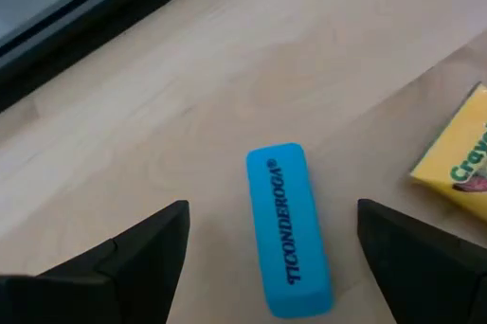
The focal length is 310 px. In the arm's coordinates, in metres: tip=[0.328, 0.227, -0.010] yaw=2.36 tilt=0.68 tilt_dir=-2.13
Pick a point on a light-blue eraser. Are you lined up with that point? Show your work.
Light-blue eraser: at (289, 230)
Going straight down, the gripper lands at: (270, 210)
Offset right in the image: about 0.007 m
Offset up in the image: about -0.009 m
Image right, in the arm's axes = (cos(yaw), sin(yaw)) = (cos(2.36), sin(2.36)) = (-0.710, 0.704)
Image up, in the arm's axes = (-sin(yaw), cos(yaw)) = (-0.704, -0.710)
Move = offset right * image right + offset up * image up = 0.007 * (-0.710, 0.704) + (-0.009) * (-0.704, -0.710) = (0.001, 0.011) m
Target = tip + move = (0.328, 0.227) + (0.001, 0.011) = (0.329, 0.238) m
Distance to move = sqrt(0.001^2 + 0.011^2) = 0.011 m
Lined up (within 0.02 m)? 0.011 < 0.02, so yes
